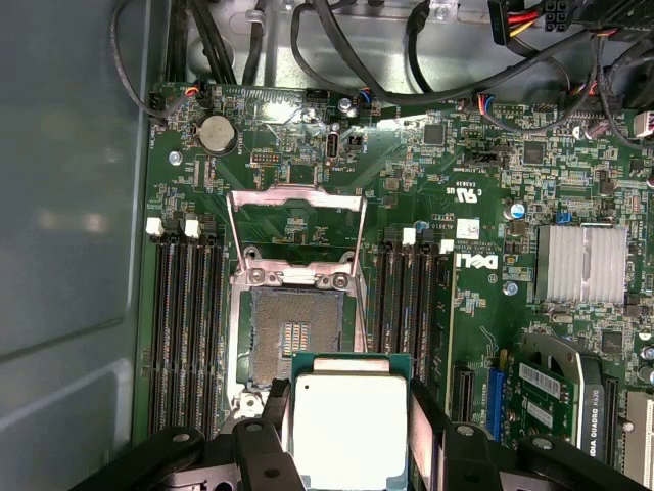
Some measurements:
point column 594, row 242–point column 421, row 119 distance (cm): 12
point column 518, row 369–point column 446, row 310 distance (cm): 5
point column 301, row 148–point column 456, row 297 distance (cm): 12
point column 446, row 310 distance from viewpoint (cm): 21
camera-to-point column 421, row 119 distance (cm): 23
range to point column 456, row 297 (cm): 23
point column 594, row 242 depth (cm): 22
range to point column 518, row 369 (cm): 20
